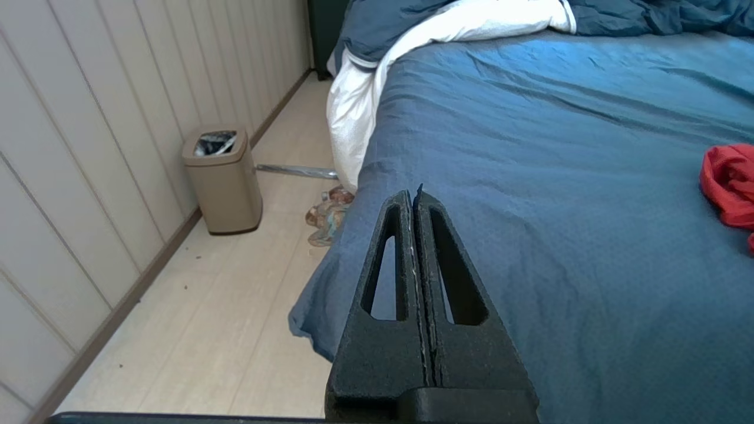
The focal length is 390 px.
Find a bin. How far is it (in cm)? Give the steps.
Pixel: (224, 182)
Opposite edges: (207, 126), (243, 232)
Size in pixels = √((243 - 207)² + (232 - 126)²) = 112 px
True size ≈ 30.5 cm
Distance from the camera = focal length × true size / size in pixels = 390 × 30.5 / 112 = 106.2 cm
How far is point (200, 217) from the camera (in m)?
1.094
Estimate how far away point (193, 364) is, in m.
0.762
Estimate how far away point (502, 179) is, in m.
0.431
